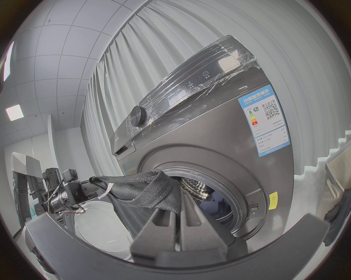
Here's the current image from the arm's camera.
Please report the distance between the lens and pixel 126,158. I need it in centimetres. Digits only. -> 35.5
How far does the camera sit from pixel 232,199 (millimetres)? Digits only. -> 179
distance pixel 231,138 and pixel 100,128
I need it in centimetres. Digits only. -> 186.2
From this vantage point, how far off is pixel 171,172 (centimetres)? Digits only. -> 25.2
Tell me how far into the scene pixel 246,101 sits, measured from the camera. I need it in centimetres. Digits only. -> 12.9
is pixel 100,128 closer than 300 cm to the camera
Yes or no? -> Yes
